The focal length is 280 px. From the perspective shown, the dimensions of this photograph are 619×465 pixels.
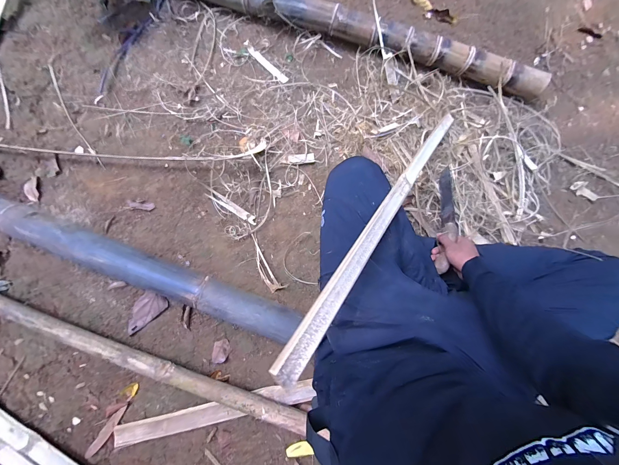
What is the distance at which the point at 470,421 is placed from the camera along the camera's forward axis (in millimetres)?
261

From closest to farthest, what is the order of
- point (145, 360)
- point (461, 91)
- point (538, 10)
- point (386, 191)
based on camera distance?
1. point (386, 191)
2. point (145, 360)
3. point (461, 91)
4. point (538, 10)

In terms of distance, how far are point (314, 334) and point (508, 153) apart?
2.761ft

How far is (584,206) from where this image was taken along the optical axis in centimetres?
82.4

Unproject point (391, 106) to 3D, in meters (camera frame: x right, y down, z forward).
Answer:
(0.258, -0.394, 0.866)

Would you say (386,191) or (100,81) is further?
(100,81)

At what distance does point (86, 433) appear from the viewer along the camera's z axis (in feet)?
2.250

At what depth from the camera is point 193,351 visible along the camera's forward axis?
0.719 meters

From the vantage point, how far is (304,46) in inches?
35.94

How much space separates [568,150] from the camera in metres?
0.873

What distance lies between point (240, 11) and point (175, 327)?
103.0cm

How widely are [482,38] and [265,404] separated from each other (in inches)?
51.26

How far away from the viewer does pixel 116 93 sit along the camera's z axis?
0.867 metres

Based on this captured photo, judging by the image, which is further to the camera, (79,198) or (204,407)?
(79,198)

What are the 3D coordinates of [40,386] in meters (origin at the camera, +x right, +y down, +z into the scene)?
(-0.679, 0.388, 0.697)

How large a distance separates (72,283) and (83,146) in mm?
400

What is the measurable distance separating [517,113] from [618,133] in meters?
0.352

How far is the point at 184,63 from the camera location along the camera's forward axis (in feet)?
2.919

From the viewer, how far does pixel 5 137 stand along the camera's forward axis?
0.831 meters

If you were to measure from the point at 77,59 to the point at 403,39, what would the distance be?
1.042 m

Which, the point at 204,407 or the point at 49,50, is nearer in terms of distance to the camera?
the point at 204,407

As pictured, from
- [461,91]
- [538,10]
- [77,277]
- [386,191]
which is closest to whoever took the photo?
[386,191]

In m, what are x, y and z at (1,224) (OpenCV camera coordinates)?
(-0.778, -0.021, 0.699)
